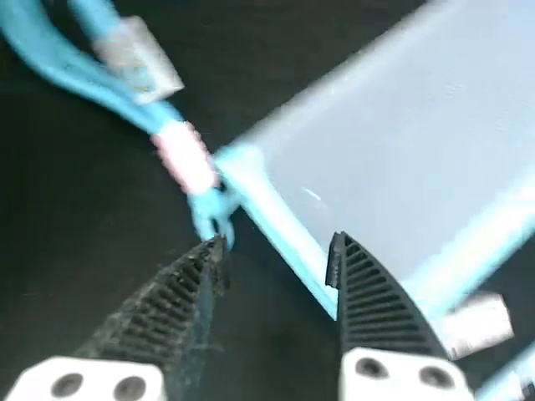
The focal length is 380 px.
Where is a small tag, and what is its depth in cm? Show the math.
Position in the image: (130, 52)
Endpoints: (115, 30), (161, 98)
Apparent size = √((161 - 115)² + (98 - 30)²) = 82 px
Actual size ≈ 3.8 cm
Depth = focal length · actual size / apparent size = 380 · 3.8 / 82 = 17.6 cm
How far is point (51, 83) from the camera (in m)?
0.180
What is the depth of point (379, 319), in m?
0.094
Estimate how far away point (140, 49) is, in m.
0.185
